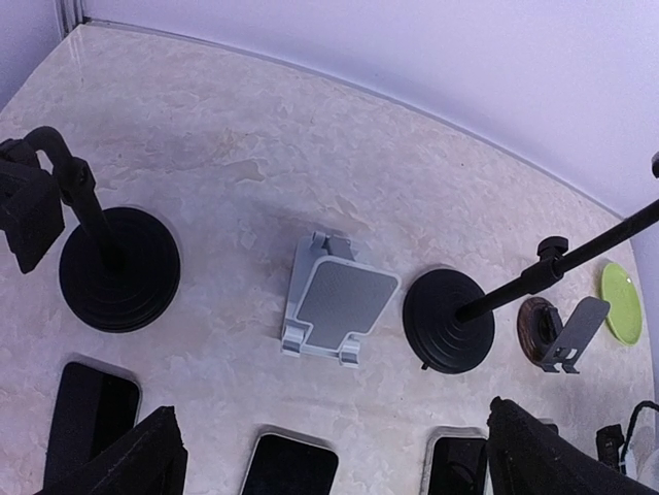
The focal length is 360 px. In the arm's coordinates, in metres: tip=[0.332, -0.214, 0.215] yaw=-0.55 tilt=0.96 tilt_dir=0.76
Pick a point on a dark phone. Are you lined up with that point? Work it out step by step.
Dark phone: pixel (286, 466)
Going straight down, the gripper lands at: (248, 418)
Offset right in the picture ≈ 0.030 m
Offset up in the picture ≈ -0.040 m
Picture right, in the arm's axes = (cos(yaw), sin(yaw)) = (cos(-0.55), sin(-0.55)) = (0.853, -0.523)
Picture up, in the arm's axes = (-sin(yaw), cos(yaw)) = (0.523, 0.853)
Move = offset right × picture right + offset up × picture up = 0.030 × (0.853, -0.523) + (-0.040) × (0.523, 0.853) = (0.005, -0.050) m
Goal = tip + move = (0.332, -0.214) + (0.005, -0.050) = (0.337, -0.264) m
Length of the move = √(0.005² + (-0.050)²) = 0.050 m
Lined up (within 0.02 m)? 0.050 ≥ 0.02, so no
